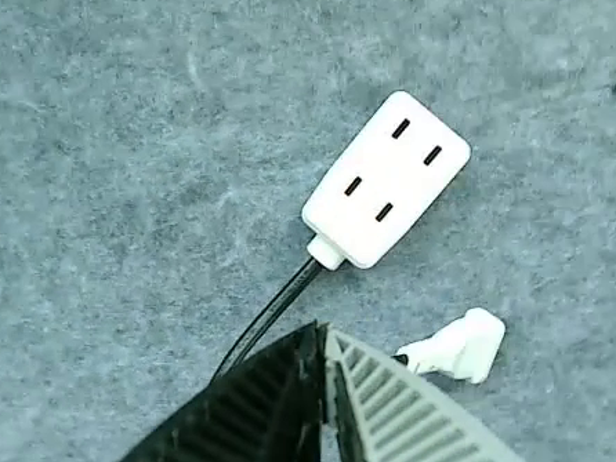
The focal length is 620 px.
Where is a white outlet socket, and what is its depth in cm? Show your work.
Pixel: (386, 179)
Edge pixels: (317, 261), (437, 118)
Size in pixels = √((437 - 317)² + (261 - 118)²) = 187 px
True size ≈ 5.8 cm
Depth = focal length · true size / size in pixels = 620 · 5.8 / 187 = 19.2 cm
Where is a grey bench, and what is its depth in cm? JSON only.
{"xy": [79, 131], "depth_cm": 19.8}
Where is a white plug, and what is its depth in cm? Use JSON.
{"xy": [459, 348], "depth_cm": 21.2}
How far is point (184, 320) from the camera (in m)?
0.215
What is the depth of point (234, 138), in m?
0.202
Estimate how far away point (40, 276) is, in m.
0.208
